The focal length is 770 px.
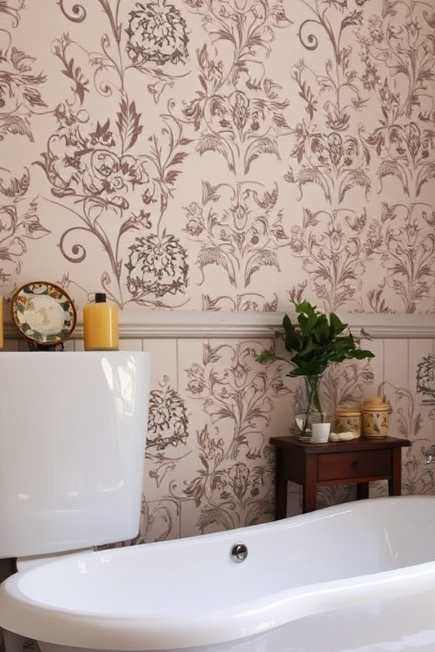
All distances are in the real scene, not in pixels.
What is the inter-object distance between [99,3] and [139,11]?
0.11 meters

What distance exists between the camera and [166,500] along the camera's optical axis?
223 cm

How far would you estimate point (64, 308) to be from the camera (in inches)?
81.0

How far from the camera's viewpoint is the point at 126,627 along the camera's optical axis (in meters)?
1.27

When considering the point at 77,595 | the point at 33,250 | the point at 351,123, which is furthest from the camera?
the point at 351,123

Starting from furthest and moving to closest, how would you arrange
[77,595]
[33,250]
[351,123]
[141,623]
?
[351,123], [33,250], [77,595], [141,623]

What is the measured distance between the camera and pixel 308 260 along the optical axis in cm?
249

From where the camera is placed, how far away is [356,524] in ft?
7.26

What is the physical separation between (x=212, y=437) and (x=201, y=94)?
1.00m

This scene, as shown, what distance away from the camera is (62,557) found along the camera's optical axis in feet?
5.98

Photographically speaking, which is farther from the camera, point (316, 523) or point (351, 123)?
point (351, 123)

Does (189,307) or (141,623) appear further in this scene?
(189,307)

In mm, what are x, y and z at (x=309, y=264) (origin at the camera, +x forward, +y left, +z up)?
(2492, -295, 190)

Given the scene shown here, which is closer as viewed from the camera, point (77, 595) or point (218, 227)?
point (77, 595)

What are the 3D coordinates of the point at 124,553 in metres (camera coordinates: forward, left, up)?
(1.85, 0.23, -0.56)

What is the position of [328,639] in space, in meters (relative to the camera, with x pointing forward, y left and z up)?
(1.51, -0.23, -0.64)

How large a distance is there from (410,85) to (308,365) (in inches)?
42.2

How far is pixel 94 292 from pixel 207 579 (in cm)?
84

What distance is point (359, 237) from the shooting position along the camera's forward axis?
8.48 feet

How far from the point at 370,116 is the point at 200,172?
66cm

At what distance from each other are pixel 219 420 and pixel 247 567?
18.8 inches

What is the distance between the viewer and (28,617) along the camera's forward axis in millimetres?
1343

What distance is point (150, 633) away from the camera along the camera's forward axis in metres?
1.26
